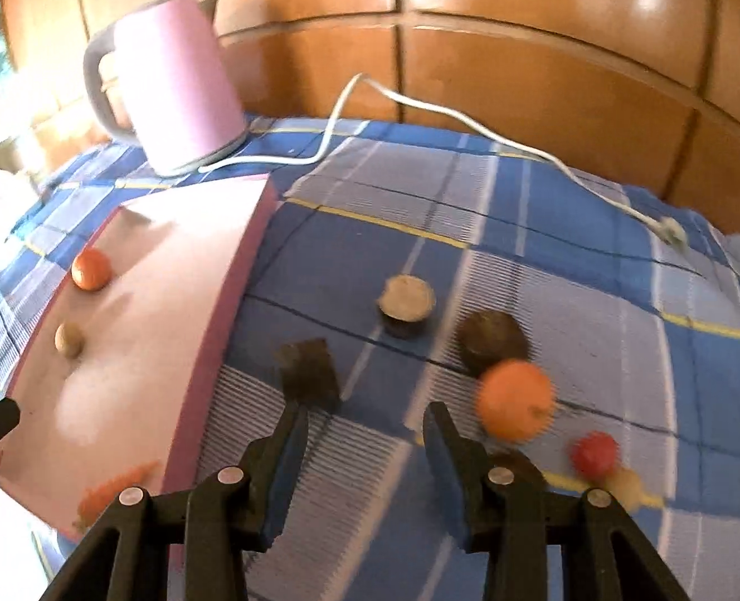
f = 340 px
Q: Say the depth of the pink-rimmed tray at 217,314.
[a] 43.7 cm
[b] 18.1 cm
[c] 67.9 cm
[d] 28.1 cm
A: [b] 18.1 cm
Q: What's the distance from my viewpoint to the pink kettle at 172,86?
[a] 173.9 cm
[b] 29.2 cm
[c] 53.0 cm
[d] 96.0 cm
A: [b] 29.2 cm
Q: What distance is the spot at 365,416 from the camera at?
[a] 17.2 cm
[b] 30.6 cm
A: [a] 17.2 cm
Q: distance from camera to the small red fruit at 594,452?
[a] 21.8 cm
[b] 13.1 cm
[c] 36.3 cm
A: [b] 13.1 cm
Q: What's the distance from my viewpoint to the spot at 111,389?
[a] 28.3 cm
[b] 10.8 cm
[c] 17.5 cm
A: [c] 17.5 cm
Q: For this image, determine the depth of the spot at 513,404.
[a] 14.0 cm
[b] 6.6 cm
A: [a] 14.0 cm
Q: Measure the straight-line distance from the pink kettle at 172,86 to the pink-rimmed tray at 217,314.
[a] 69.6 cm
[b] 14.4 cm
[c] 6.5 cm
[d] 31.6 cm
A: [d] 31.6 cm
